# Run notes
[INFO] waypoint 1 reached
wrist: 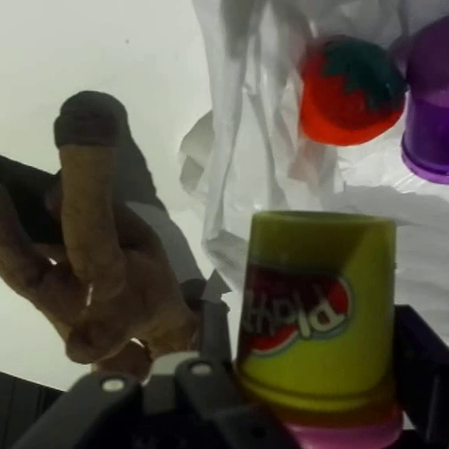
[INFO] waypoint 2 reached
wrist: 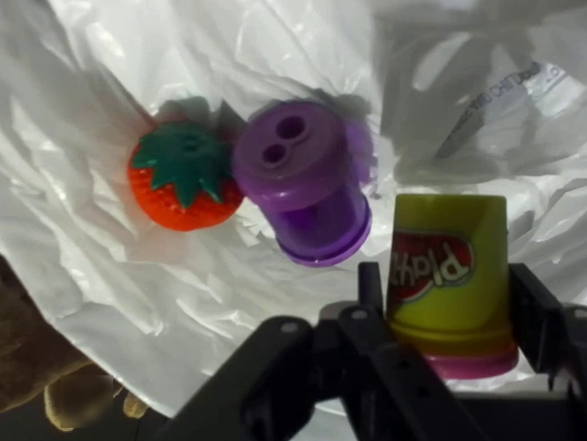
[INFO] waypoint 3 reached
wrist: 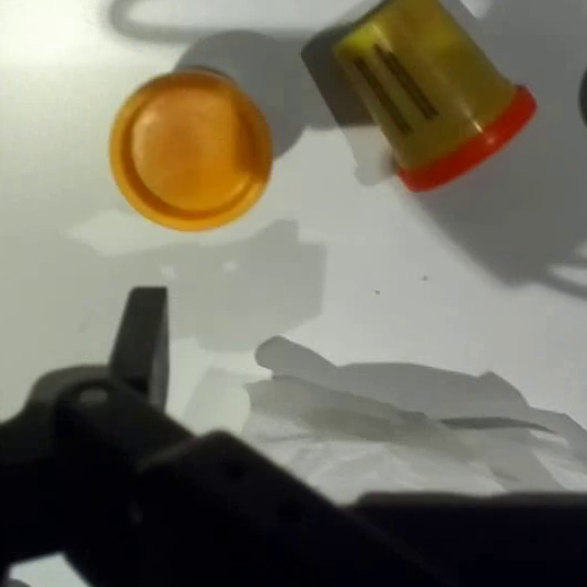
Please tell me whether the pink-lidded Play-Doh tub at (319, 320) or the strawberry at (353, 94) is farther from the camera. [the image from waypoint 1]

The strawberry

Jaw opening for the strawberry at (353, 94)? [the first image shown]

Around 4.3 cm

